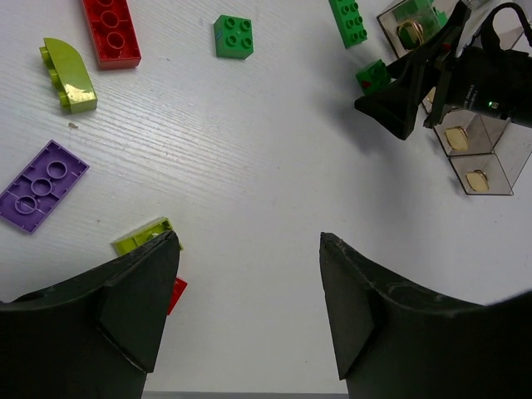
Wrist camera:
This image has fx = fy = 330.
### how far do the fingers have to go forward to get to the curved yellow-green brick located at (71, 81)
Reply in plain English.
To be level with the curved yellow-green brick located at (71, 81), the gripper must still advance 132 mm.

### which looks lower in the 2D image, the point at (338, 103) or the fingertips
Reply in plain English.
The fingertips are lower in the 2D image.

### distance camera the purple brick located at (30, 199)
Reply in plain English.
Along the camera's viewing axis, the purple brick located at (30, 199) is 234 mm out.

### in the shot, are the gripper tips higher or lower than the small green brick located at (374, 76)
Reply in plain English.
The gripper tips are lower in the shot.

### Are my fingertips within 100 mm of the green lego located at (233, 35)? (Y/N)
N

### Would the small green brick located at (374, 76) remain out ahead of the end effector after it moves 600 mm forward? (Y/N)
N

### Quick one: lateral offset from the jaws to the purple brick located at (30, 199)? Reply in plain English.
Centering the tool tip on the purple brick located at (30, 199) calls for a sideways translation of 161 mm left.

